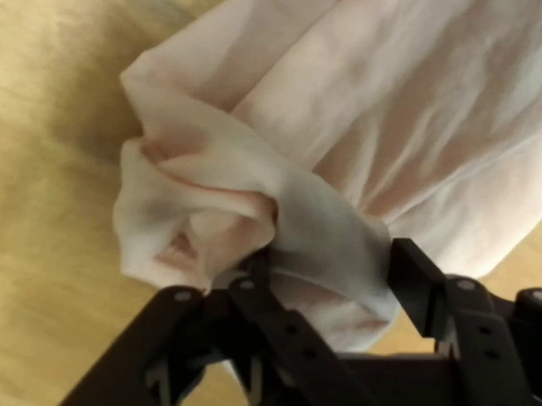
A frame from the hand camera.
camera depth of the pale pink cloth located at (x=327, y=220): 6 inches
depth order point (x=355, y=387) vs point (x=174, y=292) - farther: point (x=174, y=292)
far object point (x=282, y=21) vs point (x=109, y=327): point (x=109, y=327)
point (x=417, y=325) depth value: 6 inches
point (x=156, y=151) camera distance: 6 inches
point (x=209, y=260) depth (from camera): 6 inches
